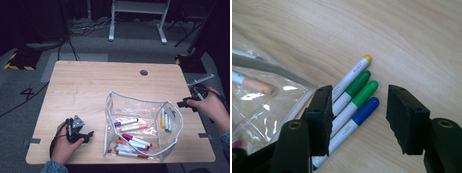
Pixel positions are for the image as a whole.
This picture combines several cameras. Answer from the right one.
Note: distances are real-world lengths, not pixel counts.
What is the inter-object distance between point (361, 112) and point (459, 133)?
0.534ft

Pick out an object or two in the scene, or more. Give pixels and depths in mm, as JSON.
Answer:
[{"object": "blue cap", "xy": [368, 107], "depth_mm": 225}, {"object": "pouch", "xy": [267, 108], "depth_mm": 244}]

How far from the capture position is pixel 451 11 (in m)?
0.262

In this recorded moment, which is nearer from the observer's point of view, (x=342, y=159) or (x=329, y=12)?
(x=342, y=159)

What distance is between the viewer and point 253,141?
23.6 centimetres

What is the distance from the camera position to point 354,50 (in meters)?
0.257

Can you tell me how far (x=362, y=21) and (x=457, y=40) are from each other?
0.519ft

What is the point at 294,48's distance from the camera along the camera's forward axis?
26.1 cm

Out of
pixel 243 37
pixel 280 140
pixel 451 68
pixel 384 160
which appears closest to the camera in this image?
pixel 280 140

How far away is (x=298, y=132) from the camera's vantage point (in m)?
0.066

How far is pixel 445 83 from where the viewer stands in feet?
0.790

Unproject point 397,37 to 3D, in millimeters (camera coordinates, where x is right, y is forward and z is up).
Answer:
(83, 258, 82)

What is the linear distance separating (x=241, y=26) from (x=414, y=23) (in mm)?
299

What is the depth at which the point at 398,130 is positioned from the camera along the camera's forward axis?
0.289 ft

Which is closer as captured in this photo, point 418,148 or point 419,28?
point 418,148

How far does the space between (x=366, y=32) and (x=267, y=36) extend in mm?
170

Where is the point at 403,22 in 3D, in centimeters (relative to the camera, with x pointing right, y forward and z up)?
(9.6, 26.2, 10.7)

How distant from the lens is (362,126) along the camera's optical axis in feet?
0.767
